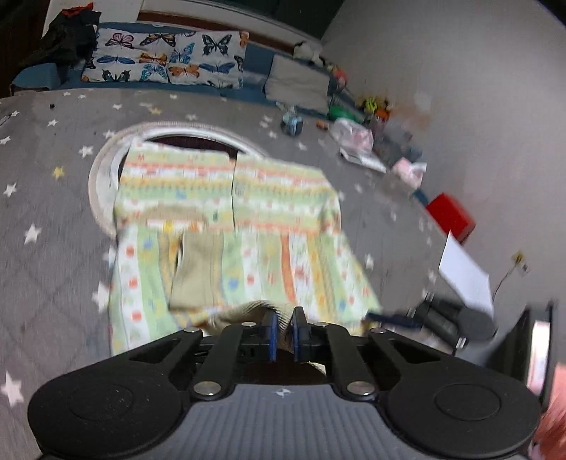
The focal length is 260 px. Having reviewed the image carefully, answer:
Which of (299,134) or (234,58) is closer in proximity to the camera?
(299,134)

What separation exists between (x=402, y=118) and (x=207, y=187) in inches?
86.48

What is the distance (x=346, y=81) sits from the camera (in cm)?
226.4

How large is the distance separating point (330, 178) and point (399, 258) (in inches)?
8.26

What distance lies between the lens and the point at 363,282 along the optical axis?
0.33m

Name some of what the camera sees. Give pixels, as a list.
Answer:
- striped garment (268,226)

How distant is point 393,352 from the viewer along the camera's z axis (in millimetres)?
74

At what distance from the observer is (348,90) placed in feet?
7.48

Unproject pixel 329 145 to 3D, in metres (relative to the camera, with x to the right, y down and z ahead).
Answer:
(0.118, -0.272, 0.650)

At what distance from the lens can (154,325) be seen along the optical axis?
180 mm

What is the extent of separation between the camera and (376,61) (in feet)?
6.47

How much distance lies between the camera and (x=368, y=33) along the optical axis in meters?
1.94

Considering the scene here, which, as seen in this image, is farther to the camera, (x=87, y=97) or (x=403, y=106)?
(x=403, y=106)

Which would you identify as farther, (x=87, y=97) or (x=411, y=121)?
(x=411, y=121)

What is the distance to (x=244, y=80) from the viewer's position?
71.62 inches

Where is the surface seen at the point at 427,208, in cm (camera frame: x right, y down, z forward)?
(93.8, -26.4, 152.4)

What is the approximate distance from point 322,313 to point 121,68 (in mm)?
1831

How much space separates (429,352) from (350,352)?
27 millimetres
